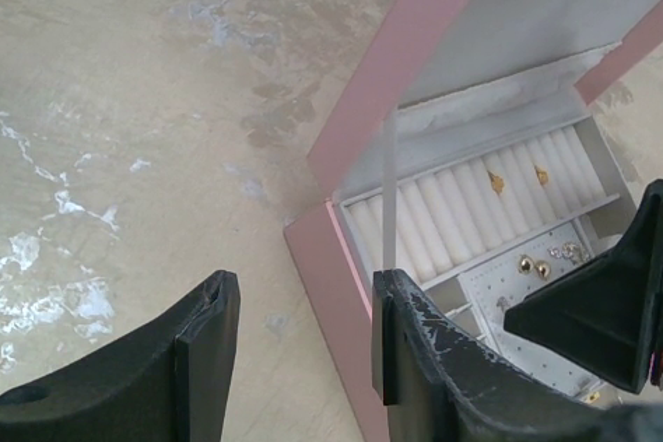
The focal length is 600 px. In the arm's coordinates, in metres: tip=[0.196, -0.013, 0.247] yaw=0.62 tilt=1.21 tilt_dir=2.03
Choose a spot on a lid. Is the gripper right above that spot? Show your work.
Lid: pixel (400, 51)
Going straight down, the gripper lands at: (171, 349)
Gap right in the image ~ 0.052 m
Gap up in the image ~ 0.105 m
Image right, in the arm's axes = (cos(yaw), sin(yaw)) = (cos(0.62), sin(0.62)) = (0.814, 0.581)
Image up, in the arm's axes = (-sin(yaw), cos(yaw)) = (-0.581, 0.814)
Move = gap right * image right + gap up * image up = 0.052 * (0.814, 0.581) + 0.105 * (-0.581, 0.814) = (-0.019, 0.116) m
New position = tip + move = (0.196, -0.013) + (-0.019, 0.116) = (0.177, 0.103) m
Distance to move = sqrt((-0.019)**2 + 0.116**2) = 0.118 m
Lined up (within 0.02 m)? 0.118 >= 0.02, so no
